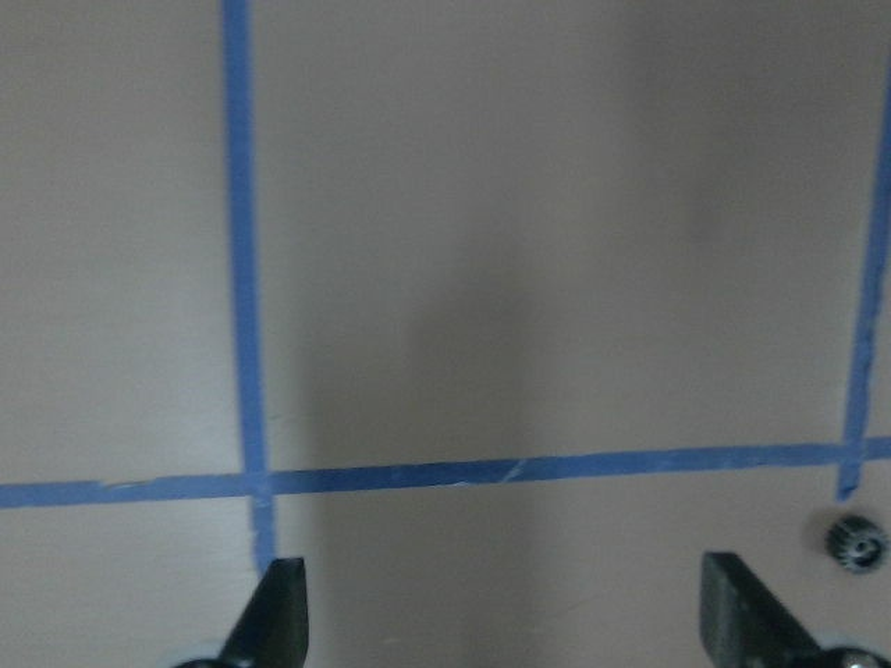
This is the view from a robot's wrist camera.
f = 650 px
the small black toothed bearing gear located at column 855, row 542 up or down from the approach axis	Down.
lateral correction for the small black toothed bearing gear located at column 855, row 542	Right.
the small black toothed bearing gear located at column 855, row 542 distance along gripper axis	10.6cm.
